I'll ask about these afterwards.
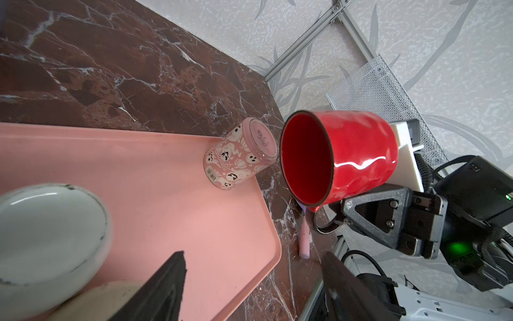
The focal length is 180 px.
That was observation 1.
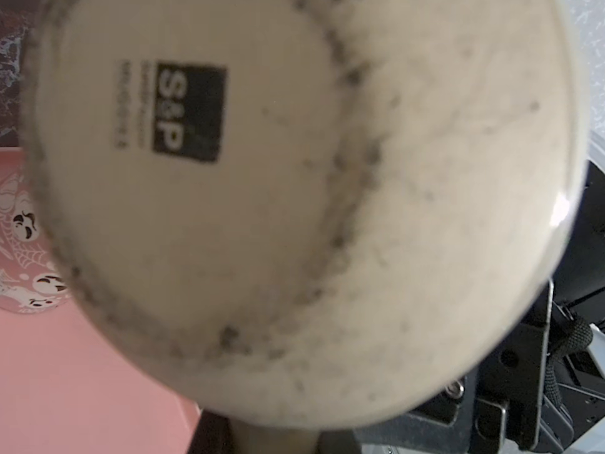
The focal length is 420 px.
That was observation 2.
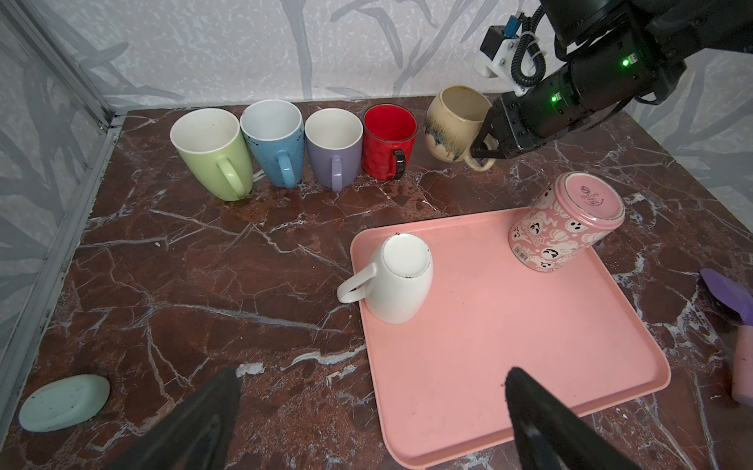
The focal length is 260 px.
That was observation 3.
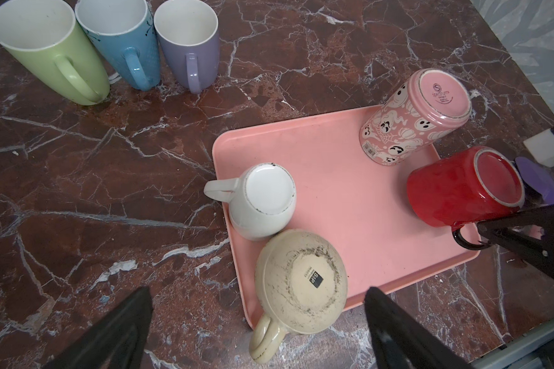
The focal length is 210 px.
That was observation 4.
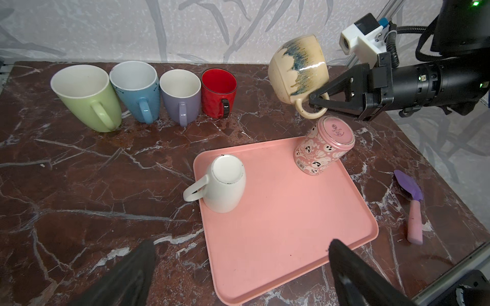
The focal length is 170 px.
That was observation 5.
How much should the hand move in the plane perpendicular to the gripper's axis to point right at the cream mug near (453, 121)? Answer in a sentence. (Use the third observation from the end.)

Correction is 11.3 centimetres right and 5.1 centimetres up.

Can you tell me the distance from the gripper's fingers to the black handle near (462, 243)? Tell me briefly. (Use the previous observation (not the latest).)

Looks like 34.3 centimetres.

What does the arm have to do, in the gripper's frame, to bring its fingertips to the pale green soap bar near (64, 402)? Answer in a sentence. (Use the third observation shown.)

The pale green soap bar near (64, 402) is 29.4 centimetres left, 15.8 centimetres down and 9.3 centimetres forward.

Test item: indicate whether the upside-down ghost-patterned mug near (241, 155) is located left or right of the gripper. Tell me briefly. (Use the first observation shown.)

left

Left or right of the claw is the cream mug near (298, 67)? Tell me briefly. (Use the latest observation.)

Right, as far as I can tell.

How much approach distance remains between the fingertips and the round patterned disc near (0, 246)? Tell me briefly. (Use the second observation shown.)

Approx. 13.1 centimetres.

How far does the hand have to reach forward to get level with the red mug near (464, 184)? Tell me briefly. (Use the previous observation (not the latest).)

15.7 centimetres more.

